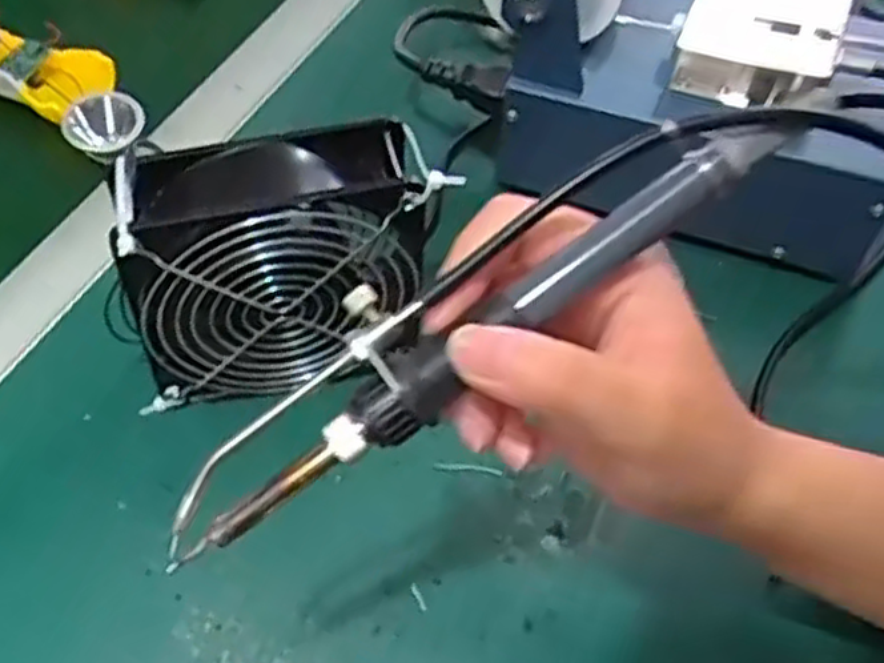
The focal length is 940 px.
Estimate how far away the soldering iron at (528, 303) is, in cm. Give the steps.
Edges: (166, 568), (819, 90)
Real size across the line of sight ≈ 21.9 cm
Size in the image = sqrt((819 - 166)^2 + (568 - 90)^2) = 809 px
Depth = focal length * real size / size in the image = 940 * 21.9 / 809 = 25.4 cm
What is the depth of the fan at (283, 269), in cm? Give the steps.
Edges: (108, 182), (464, 182)
Real size across the line of sight ≈ 15.4 cm
Size in the image = 464 - 108 = 356 px
Depth = focal length * real size / size in the image = 940 * 15.4 / 356 = 40.7 cm
